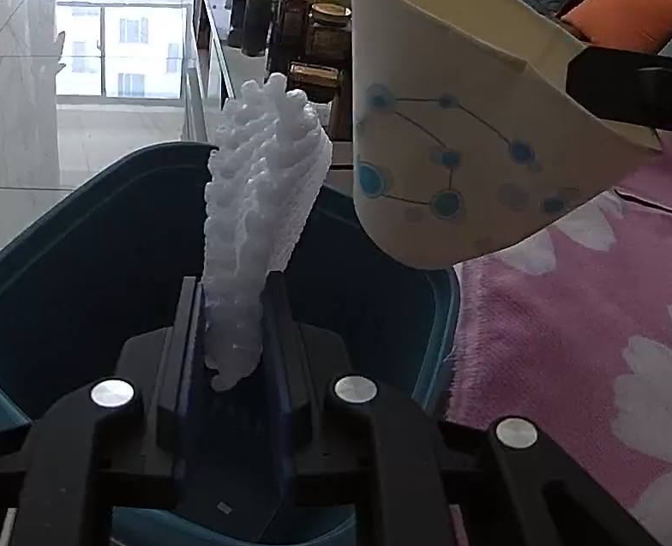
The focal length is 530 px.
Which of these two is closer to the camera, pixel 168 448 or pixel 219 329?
pixel 168 448

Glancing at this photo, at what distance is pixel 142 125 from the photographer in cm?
130.4

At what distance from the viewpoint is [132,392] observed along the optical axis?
7.5 centimetres

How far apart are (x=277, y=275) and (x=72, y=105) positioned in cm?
143.7

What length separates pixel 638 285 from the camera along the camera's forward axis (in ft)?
0.65

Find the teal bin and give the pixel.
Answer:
(69, 281)

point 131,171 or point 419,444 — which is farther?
point 131,171

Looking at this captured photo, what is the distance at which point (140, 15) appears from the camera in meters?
1.82

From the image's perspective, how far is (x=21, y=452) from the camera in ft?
0.22

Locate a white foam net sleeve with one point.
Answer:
(262, 204)

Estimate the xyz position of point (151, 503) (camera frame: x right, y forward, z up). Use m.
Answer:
(-0.025, 0.069, -0.035)

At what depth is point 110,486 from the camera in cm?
6.5

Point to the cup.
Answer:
(447,118)

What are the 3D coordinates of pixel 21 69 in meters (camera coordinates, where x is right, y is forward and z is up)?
(-0.986, 1.349, 0.614)

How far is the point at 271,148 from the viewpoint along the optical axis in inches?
4.65

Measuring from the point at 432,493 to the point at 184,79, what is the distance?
1661mm

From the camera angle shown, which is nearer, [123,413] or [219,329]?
[123,413]

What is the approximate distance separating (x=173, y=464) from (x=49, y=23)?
2.11 metres

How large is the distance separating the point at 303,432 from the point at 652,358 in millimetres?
155

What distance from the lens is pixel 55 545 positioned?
49 mm
